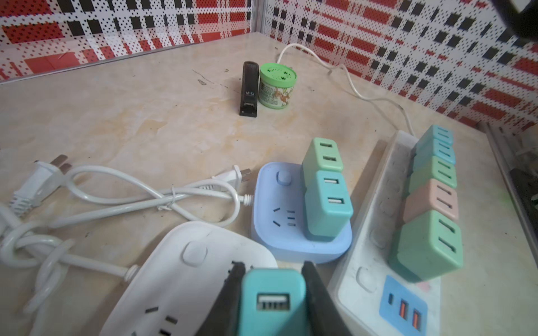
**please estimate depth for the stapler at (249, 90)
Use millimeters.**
308 mm

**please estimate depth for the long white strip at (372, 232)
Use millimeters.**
185 mm

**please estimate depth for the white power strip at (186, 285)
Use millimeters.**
132 mm

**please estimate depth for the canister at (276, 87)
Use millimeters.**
322 mm

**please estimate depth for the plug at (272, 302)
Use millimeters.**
72 mm

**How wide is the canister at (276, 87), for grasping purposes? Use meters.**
0.058 m

